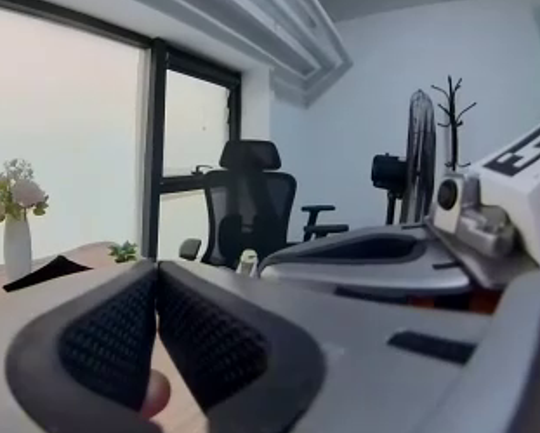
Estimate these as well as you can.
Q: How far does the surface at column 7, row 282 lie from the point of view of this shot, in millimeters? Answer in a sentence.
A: The camera is separated from the surface at column 7, row 282 by 468 mm.
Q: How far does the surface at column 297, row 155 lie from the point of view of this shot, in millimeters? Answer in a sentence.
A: The camera is separated from the surface at column 297, row 155 by 2770 mm.
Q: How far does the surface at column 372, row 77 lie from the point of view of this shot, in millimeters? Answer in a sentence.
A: The camera is separated from the surface at column 372, row 77 by 2545 mm.
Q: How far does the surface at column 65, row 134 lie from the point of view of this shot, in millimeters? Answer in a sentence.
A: The camera is separated from the surface at column 65, row 134 by 921 mm.
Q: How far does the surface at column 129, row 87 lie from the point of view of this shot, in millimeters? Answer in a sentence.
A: The camera is separated from the surface at column 129, row 87 by 1187 mm.
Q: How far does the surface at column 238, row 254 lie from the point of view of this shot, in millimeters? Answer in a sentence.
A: The camera is separated from the surface at column 238, row 254 by 1554 mm.
